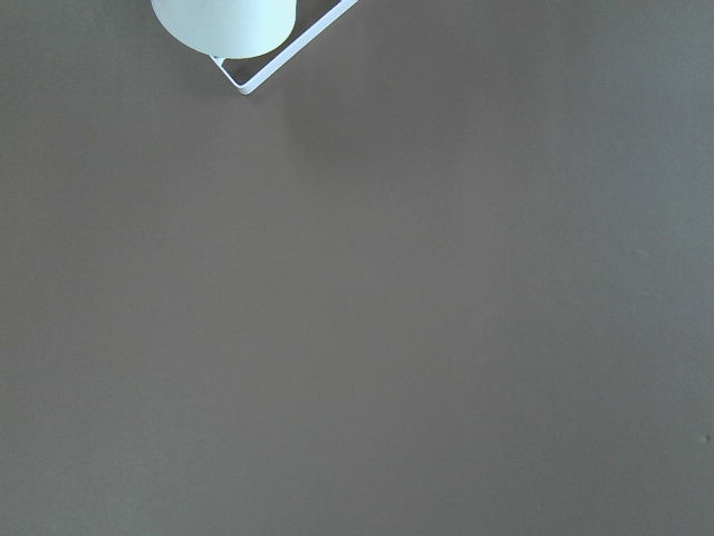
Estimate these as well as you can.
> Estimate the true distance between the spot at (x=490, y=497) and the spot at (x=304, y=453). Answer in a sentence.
I get 132 mm.
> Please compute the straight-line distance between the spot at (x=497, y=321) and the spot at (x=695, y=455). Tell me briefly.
~165 mm
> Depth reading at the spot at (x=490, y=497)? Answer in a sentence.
That's 358 mm.
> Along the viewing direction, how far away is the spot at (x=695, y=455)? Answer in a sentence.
The camera is 355 mm from the spot at (x=695, y=455).
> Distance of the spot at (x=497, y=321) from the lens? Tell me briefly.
Approximately 357 mm.
